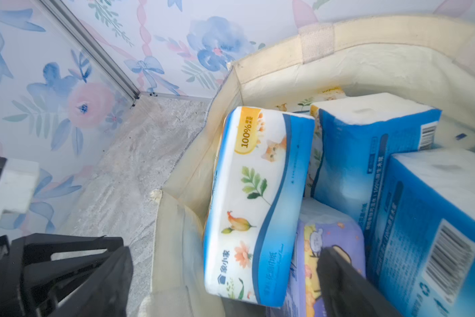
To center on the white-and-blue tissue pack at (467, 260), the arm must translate right.
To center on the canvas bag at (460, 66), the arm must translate right.
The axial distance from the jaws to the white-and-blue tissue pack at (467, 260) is 25 millimetres.
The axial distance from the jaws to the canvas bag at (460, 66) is 142 millimetres.
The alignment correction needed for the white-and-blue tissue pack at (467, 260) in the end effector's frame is 137 millimetres right and 33 millimetres down.
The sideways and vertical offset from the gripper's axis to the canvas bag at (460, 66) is 203 millimetres right and 46 millimetres up.
